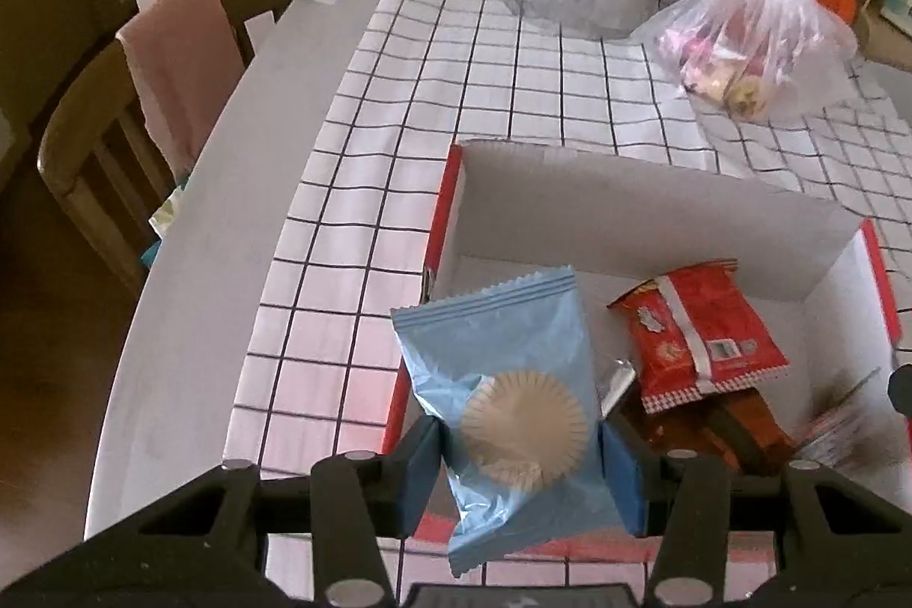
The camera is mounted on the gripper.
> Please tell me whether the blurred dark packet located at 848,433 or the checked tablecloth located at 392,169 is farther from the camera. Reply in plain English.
For the blurred dark packet located at 848,433 versus the checked tablecloth located at 392,169, the deeper object is the checked tablecloth.
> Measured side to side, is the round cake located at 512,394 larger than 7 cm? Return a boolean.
false
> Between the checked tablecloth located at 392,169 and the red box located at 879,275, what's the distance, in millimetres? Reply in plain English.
A straight line from the checked tablecloth located at 392,169 to the red box located at 879,275 would be 363 mm long.
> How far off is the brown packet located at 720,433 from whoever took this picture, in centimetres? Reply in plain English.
The brown packet located at 720,433 sits 29.8 cm from the camera.
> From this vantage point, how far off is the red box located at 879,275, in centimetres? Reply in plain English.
The distance between the lens and the red box located at 879,275 is 29.7 cm.
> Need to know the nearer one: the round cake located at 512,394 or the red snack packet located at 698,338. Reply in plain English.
Between the round cake located at 512,394 and the red snack packet located at 698,338, the lens is nearest to the round cake.
